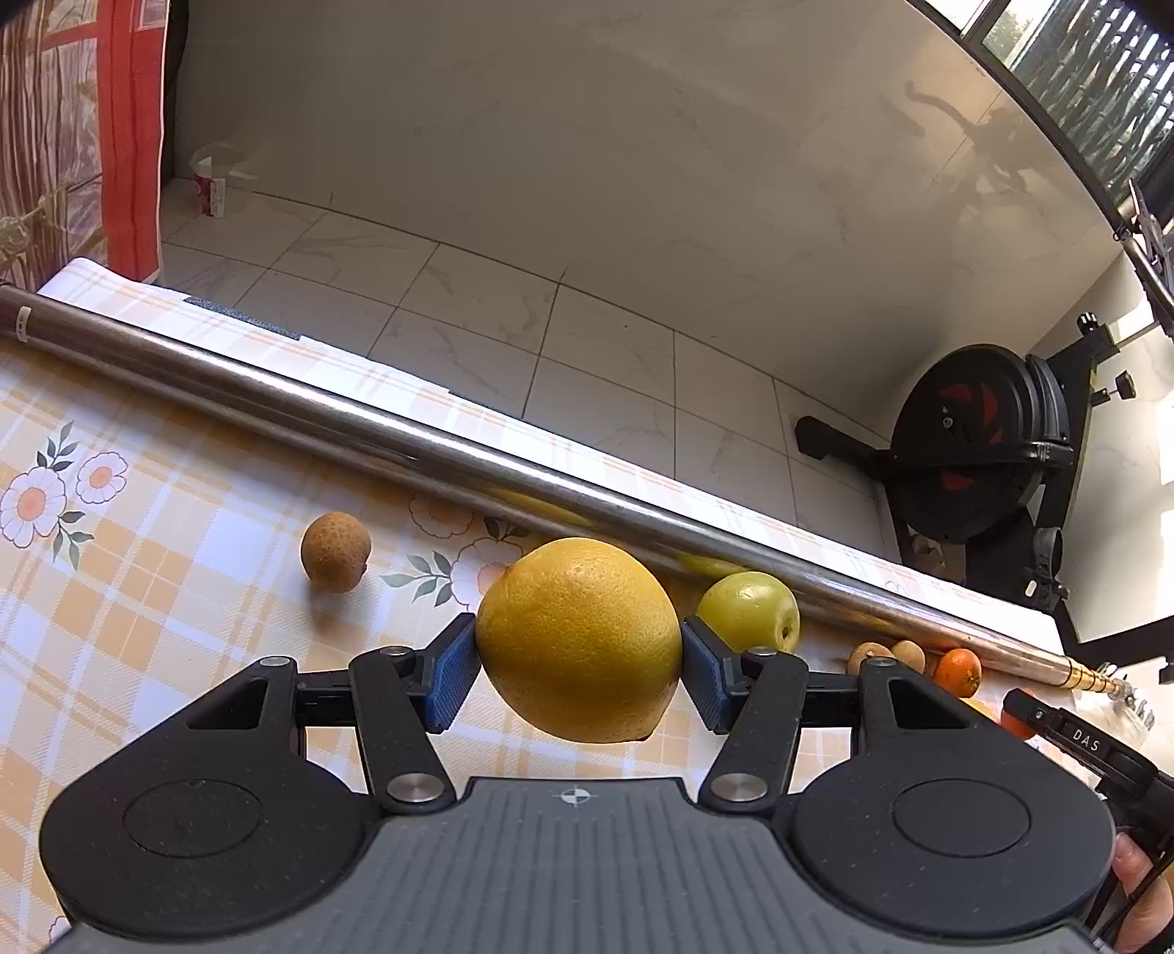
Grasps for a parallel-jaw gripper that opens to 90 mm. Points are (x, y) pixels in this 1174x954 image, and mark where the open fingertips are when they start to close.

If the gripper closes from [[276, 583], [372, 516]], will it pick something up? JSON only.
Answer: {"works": true}

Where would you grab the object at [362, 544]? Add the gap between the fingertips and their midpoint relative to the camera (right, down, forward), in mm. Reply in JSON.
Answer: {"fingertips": [[275, 561], [398, 563]], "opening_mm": 48, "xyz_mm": [-90, 24, 189]}

